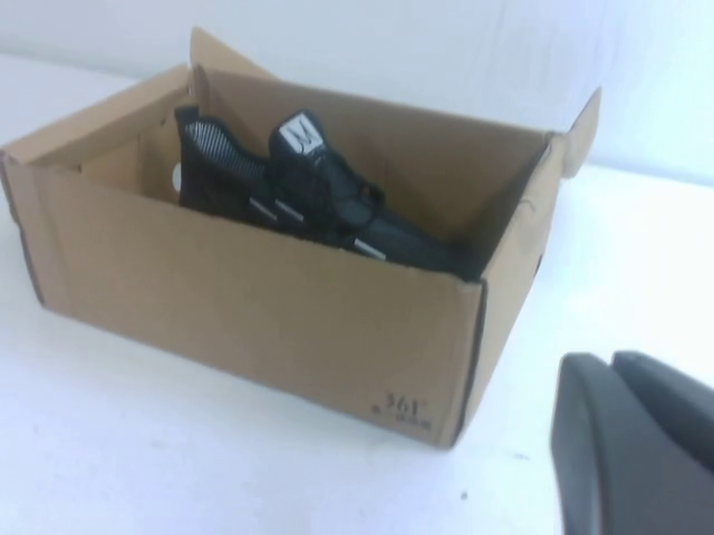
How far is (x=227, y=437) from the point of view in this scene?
0.40 metres

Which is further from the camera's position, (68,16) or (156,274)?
(68,16)

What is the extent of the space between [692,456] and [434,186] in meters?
0.47

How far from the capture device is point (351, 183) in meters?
0.51

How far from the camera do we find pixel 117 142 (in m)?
0.51

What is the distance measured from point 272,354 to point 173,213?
103 mm

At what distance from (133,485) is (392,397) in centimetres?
15.1

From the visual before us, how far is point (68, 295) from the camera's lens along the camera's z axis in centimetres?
47.4

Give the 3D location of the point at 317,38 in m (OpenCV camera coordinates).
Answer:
(-0.035, -0.277, 0.787)

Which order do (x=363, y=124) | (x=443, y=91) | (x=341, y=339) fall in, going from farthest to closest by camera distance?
1. (x=443, y=91)
2. (x=363, y=124)
3. (x=341, y=339)

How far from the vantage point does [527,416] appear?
41.8 cm

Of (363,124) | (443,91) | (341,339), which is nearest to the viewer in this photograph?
(341,339)

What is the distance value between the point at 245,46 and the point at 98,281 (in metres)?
0.48

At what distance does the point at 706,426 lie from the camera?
0.09m

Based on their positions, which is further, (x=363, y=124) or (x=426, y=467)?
(x=363, y=124)

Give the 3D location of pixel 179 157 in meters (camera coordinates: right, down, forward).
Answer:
(-0.147, -0.103, 0.587)

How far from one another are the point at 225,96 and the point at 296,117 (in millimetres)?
106

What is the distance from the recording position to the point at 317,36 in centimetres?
78.6

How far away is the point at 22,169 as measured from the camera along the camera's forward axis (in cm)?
41.6

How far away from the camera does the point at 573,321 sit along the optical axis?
49.7 centimetres

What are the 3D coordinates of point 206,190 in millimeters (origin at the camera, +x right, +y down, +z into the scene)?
(-109, -66, 522)

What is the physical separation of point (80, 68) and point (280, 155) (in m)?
0.62

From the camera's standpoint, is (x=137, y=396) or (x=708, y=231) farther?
(x=708, y=231)
